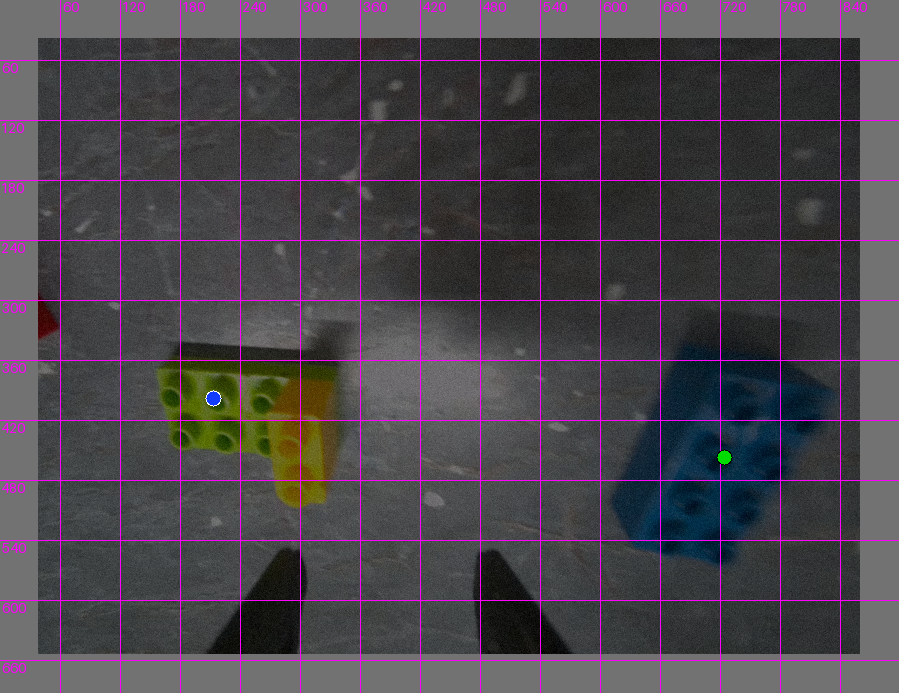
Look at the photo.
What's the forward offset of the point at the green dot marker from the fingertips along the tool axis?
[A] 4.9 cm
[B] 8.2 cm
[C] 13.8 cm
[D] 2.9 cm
[D] 2.9 cm
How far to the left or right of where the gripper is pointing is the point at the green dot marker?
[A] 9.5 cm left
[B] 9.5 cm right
[B] 9.5 cm right
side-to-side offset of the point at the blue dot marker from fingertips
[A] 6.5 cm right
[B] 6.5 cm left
[B] 6.5 cm left
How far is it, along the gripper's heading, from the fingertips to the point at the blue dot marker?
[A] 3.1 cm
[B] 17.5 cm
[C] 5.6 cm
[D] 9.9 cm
[C] 5.6 cm
